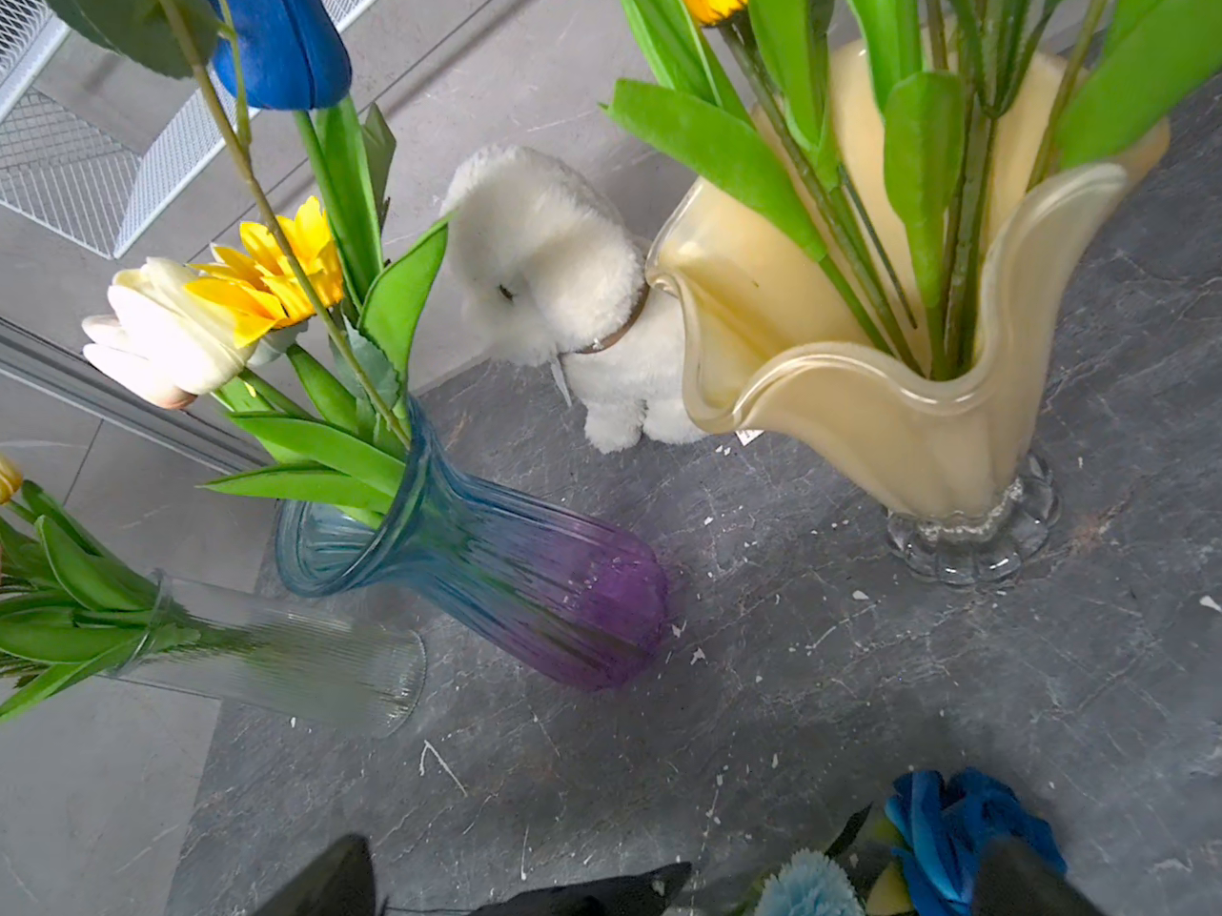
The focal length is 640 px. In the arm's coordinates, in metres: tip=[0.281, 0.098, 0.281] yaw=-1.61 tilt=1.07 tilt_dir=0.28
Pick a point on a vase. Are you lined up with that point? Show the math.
Vase: at (787, 369)
Spot straight below the gripper: (954, 886)
Error right in the image: about 0.007 m (measured parallel to the ground, though from here the point appears left of the landing spot)
Error up in the image: about 0.115 m
Image right, in the arm's axes = (cos(yaw), sin(yaw)) = (cos(-1.61), sin(-1.61)) = (-0.039, -0.999)
Image up, in the arm's axes = (-sin(yaw), cos(yaw)) = (0.999, -0.039)
Move = error right * image right + error up * image up = 0.007 * (-0.039, -0.999) + 0.115 * (0.999, -0.039) = (0.115, -0.011) m
New position = tip + move = (0.281, 0.098) + (0.115, -0.011) = (0.396, 0.087) m
Distance to move = sqrt(0.115^2 + (-0.011)^2) = 0.116 m
Lined up (within 0.02 m)? 0.116 >= 0.02, so no
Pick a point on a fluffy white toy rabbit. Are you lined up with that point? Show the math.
Fluffy white toy rabbit: at (545, 257)
Spot straight below the gripper: (954, 886)
Error right in the image: about -0.132 m
Error up in the image: about 0.270 m
Image right, in the arm's axes = (cos(yaw), sin(yaw)) = (cos(-1.61), sin(-1.61)) = (-0.039, -0.999)
Image up, in the arm's axes = (-sin(yaw), cos(yaw)) = (0.999, -0.039)
Move = error right * image right + error up * image up = -0.132 * (-0.039, -0.999) + 0.270 * (0.999, -0.039) = (0.275, 0.121) m
New position = tip + move = (0.281, 0.098) + (0.275, 0.121) = (0.556, 0.219) m
Distance to move = sqrt(0.275^2 + 0.121^2) = 0.300 m
Lined up (within 0.02 m)? 0.300 >= 0.02, so no
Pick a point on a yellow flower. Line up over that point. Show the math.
Yellow flower: at (254, 286)
Spot straight below the gripper: (954, 886)
Error right in the image: about -0.177 m
Error up in the image: about 0.182 m
Image right, in the arm's axes = (cos(yaw), sin(yaw)) = (cos(-1.61), sin(-1.61)) = (-0.039, -0.999)
Image up, in the arm's axes = (-sin(yaw), cos(yaw)) = (0.999, -0.039)
Move = error right * image right + error up * image up = -0.177 * (-0.039, -0.999) + 0.182 * (0.999, -0.039) = (0.189, 0.170) m
New position = tip + move = (0.281, 0.098) + (0.189, 0.170) = (0.470, 0.268) m
Distance to move = sqrt(0.189^2 + 0.170^2) = 0.254 m
Lined up to begin with (within 0.02 m)? 0.254 >= 0.02, so no
